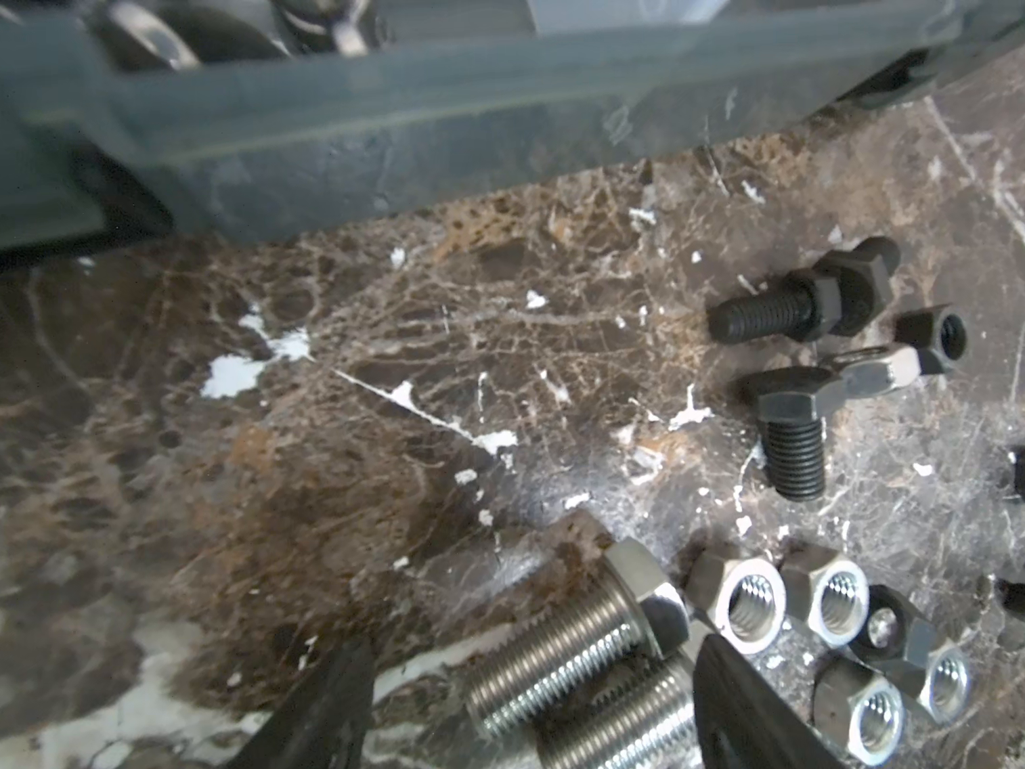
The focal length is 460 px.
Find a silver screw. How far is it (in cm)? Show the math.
Location: (631, 610)
Edge pixels: (483, 733), (666, 578)
Apparent size = sqrt((666 - 483)^2 + (733 - 578)^2) = 240 px
Actual size ≈ 5.0 cm
Distance from the camera = focal length * actual size / apparent size = 460 * 5.0 / 240 = 9.6 cm
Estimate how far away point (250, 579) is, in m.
0.092
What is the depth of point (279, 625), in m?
0.093
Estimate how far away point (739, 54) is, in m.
0.074
